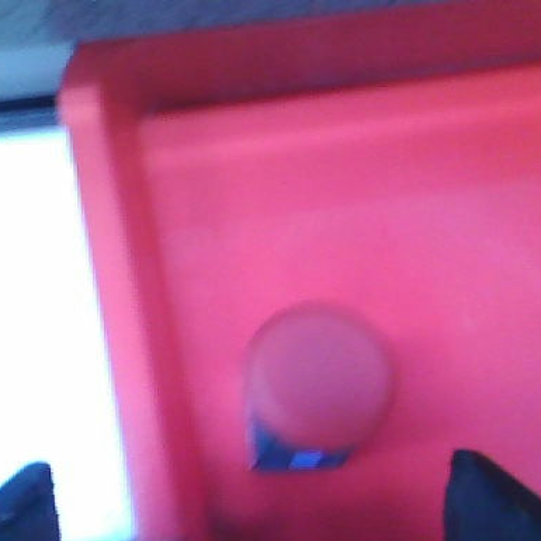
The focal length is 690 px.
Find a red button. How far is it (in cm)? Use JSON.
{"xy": [319, 381], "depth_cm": 16.9}
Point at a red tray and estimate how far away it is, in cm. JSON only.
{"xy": [120, 281], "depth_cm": 22.1}
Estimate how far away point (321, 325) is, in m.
0.173
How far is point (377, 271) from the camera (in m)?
0.261
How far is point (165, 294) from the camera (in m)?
0.244
